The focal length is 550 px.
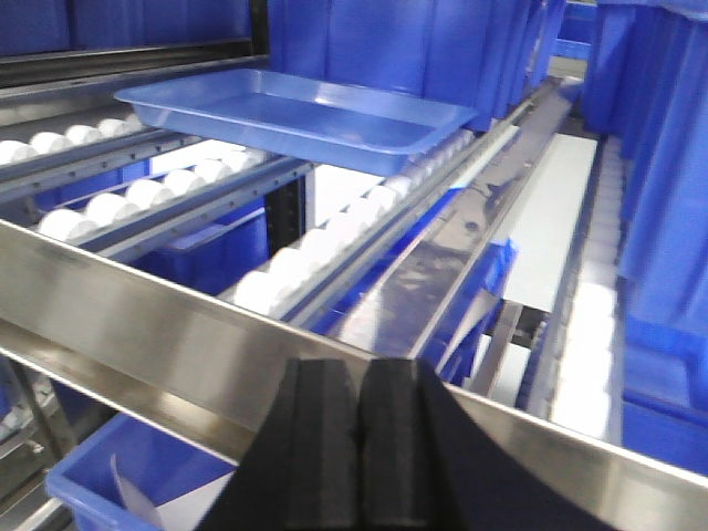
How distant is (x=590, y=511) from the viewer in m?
0.20

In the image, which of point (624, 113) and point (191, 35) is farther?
point (191, 35)

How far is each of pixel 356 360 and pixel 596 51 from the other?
0.60m

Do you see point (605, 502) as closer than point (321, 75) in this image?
Yes

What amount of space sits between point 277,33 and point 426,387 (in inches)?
27.32

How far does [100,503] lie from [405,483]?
2.146ft

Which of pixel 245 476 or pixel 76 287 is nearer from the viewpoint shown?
pixel 245 476

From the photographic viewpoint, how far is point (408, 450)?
3.33 inches

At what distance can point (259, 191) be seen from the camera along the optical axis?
545 mm

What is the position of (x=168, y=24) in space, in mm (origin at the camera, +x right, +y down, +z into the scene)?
(-268, -324, 801)

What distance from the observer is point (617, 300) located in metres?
0.34

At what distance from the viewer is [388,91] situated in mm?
684

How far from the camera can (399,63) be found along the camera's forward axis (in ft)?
2.19

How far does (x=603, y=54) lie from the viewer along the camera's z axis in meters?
0.65

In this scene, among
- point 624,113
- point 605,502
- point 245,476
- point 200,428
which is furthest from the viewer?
point 624,113

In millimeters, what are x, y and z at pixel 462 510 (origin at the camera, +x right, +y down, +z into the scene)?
(13, 31, 65)

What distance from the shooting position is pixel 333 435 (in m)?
0.09

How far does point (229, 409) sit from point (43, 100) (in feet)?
1.53

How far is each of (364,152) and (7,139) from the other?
348mm

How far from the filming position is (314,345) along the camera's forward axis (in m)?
0.23

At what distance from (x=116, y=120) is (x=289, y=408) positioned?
59.2cm

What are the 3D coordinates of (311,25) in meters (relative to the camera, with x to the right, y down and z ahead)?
(-0.053, -0.278, 0.689)

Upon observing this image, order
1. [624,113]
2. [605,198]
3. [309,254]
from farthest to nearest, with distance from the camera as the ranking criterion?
1. [624,113]
2. [605,198]
3. [309,254]
